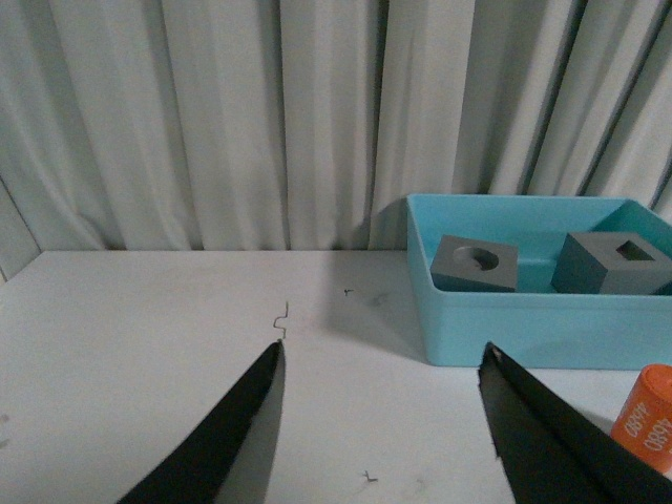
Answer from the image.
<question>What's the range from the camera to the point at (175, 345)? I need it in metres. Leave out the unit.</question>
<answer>0.476</answer>
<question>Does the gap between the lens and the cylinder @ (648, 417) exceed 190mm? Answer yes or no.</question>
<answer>yes</answer>
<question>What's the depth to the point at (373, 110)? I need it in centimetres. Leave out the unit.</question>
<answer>53.3</answer>
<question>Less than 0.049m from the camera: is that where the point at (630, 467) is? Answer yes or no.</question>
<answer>no</answer>
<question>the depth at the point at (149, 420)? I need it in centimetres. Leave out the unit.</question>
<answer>39.4</answer>
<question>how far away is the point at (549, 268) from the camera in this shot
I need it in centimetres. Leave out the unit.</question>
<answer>60.7</answer>
